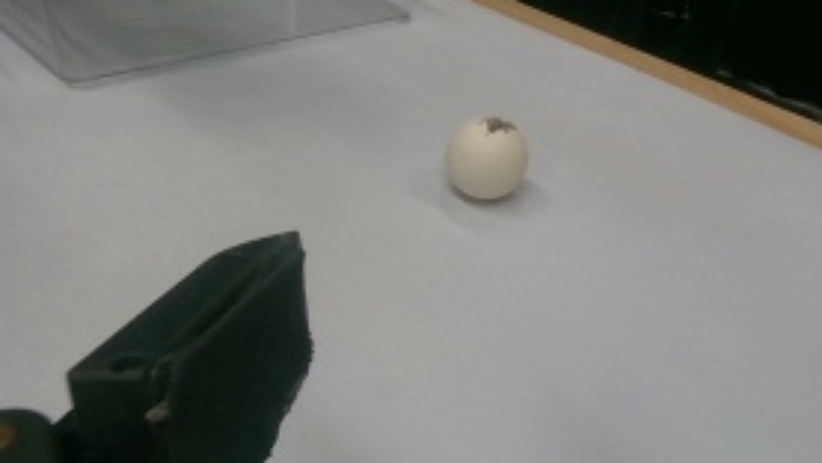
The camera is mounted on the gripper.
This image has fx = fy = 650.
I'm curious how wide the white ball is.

About 3.7 cm.

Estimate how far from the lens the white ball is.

About 29.2 cm.

